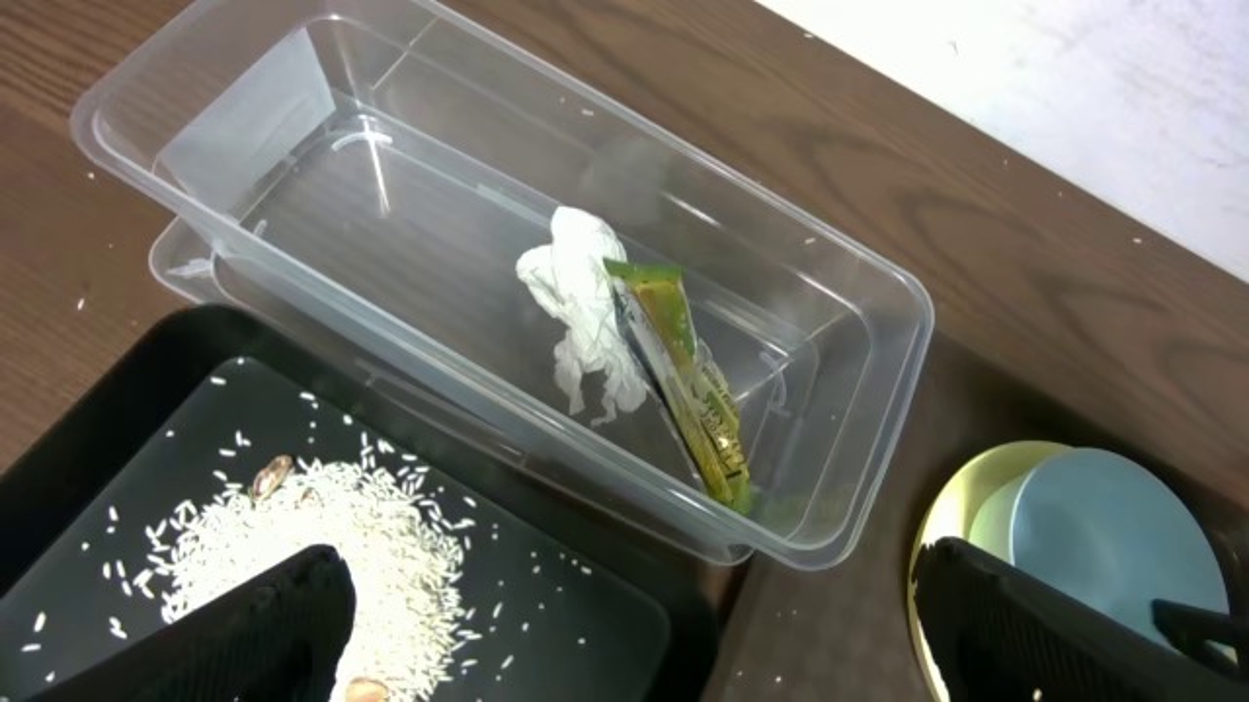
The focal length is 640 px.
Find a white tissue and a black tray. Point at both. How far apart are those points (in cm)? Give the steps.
White tissue: pixel (561, 272), depth ~ 31.1 cm
Black tray: pixel (627, 607), depth ~ 29.7 cm
Gap across the image ~ 16.3 cm
Depth gap = 31.1 - 29.7 = 1.4 cm
Straight-line distance = sqrt(gap across the image**2 + depth gap**2) = sqrt(16.3**2 + 1.4**2) = 16.4 cm
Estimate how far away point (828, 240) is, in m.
0.273
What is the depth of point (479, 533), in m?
0.295
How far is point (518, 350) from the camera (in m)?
0.330
